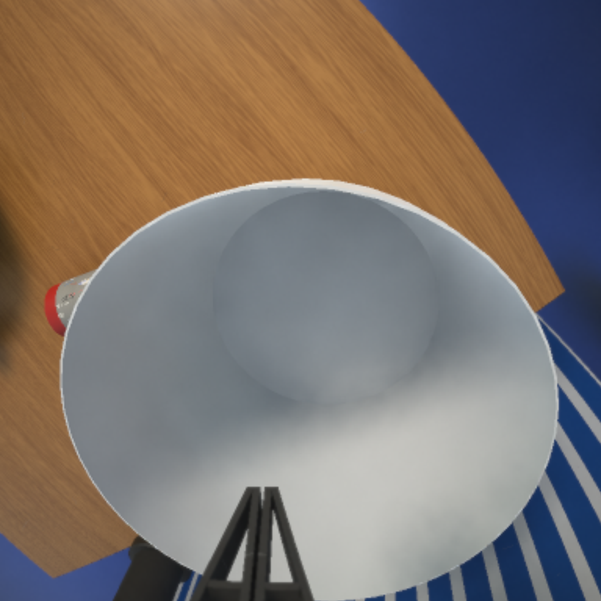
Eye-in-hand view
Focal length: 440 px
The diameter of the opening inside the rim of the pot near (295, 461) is 23.0 centimeters.
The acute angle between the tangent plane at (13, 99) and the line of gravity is 90°.
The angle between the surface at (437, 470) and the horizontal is 85°.
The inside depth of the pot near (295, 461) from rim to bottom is 19.1 centimeters.
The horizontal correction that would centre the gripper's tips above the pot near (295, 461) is 5.1 centimeters.
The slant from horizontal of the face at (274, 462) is 83°.
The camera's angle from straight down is 21°.
